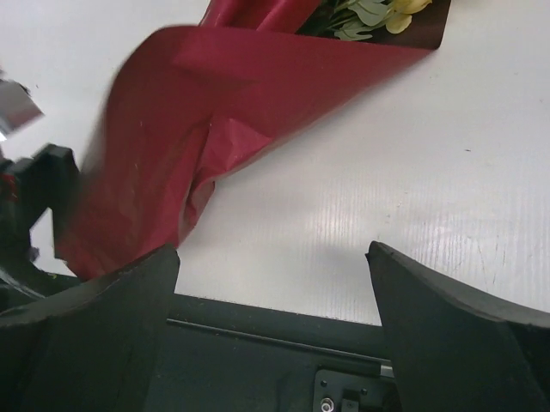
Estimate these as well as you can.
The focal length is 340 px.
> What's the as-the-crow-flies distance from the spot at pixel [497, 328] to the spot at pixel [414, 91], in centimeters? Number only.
32.8
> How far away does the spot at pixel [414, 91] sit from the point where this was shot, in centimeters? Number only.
34.1
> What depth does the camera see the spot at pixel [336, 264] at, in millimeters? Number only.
353
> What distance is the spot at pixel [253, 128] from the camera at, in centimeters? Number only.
30.9
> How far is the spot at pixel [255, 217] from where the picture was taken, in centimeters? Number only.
37.8
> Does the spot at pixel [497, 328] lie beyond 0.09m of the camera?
No
